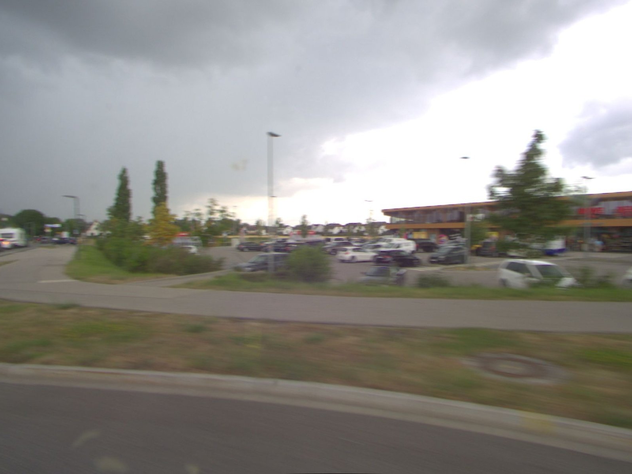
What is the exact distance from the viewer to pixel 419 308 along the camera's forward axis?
8.02 m

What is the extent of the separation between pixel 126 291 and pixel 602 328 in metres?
11.0

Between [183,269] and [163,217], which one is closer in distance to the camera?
[183,269]

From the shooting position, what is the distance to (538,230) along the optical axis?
12852mm

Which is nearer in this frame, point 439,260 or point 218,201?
point 218,201

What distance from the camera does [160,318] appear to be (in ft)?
23.5

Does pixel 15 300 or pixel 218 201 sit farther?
pixel 218 201

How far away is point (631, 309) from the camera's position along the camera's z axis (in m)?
7.59

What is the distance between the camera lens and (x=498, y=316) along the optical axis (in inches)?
276

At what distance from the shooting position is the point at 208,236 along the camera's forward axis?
21.1 meters

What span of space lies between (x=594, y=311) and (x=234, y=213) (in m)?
18.0

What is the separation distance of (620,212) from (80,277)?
58.4 m

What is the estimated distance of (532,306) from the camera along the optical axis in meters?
8.05

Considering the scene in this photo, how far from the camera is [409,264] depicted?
105 ft

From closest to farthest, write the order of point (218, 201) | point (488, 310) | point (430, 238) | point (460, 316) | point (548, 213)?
point (460, 316)
point (488, 310)
point (548, 213)
point (218, 201)
point (430, 238)

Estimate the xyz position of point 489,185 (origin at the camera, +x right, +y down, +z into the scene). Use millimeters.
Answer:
(6295, -1779, 13824)

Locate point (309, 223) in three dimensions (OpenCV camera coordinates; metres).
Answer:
(-0.87, -1.74, 52.53)

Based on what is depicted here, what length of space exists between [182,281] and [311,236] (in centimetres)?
4559

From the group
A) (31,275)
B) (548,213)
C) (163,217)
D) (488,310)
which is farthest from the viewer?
(163,217)

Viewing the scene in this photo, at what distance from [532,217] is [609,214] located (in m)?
55.1

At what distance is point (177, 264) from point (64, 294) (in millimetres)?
6348

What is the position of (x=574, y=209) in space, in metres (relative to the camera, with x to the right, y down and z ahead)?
(8.70, -0.88, 12.72)

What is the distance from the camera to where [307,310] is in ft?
25.7
